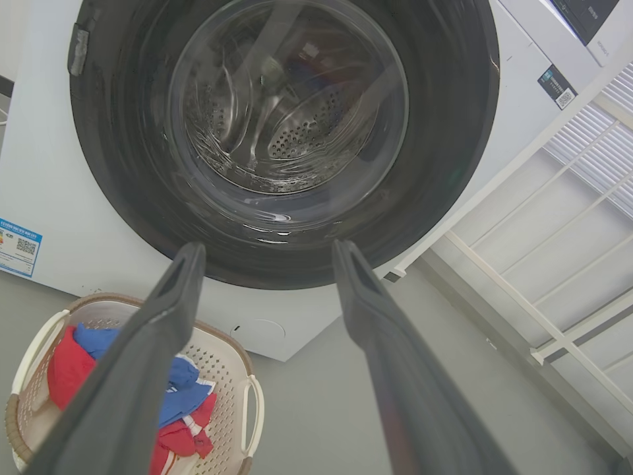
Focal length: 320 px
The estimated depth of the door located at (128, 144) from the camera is 36cm.
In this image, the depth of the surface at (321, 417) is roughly 74cm.
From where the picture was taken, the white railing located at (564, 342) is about 172cm away.
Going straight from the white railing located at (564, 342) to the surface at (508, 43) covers 183cm.
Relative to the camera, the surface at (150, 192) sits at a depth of 40cm.
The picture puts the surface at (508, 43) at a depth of 39cm.
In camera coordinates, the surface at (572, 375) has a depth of 176cm.
